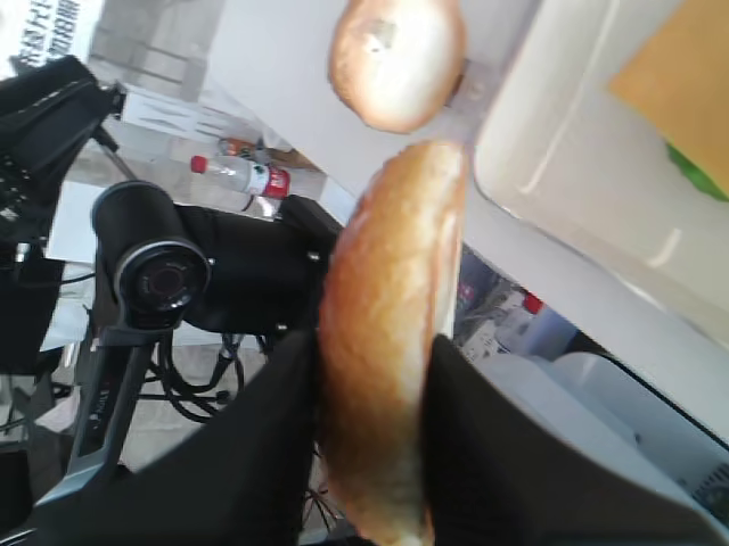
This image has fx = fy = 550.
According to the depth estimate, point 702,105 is 22.0 cm from the camera.
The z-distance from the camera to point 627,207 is 28.9 cm.
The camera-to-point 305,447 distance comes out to 10.5 cm.
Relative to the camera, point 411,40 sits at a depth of 34.8 cm.
